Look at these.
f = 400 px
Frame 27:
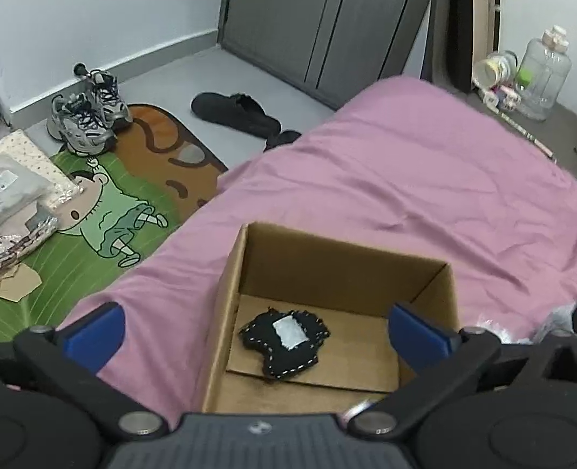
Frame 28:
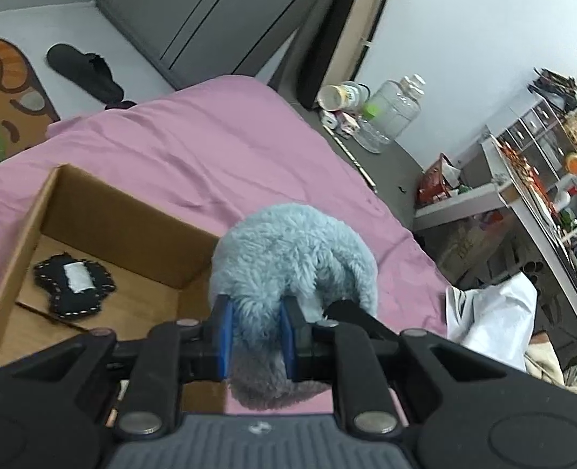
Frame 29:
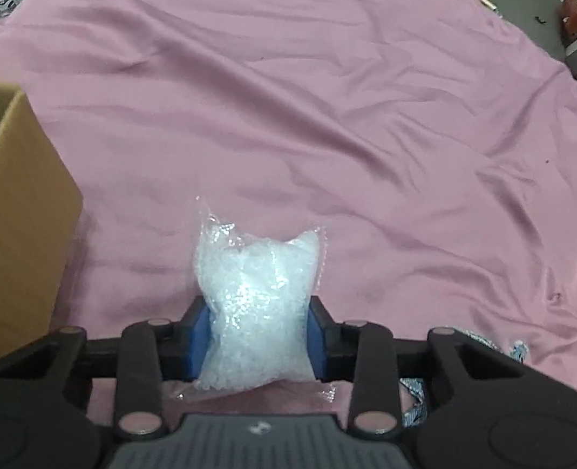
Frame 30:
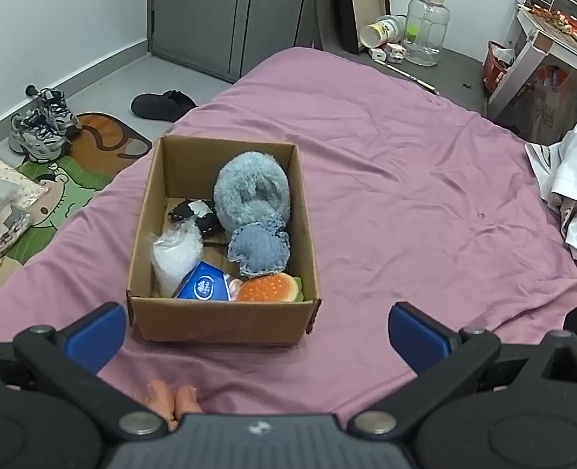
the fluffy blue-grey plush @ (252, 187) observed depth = 39 cm
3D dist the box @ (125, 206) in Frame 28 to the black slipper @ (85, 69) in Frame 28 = 97 cm
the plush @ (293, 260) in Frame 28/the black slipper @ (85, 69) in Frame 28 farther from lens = the black slipper
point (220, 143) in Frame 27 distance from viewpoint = 113 cm
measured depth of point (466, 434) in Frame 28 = 6 cm
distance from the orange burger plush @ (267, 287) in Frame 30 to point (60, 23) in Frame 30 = 136 cm
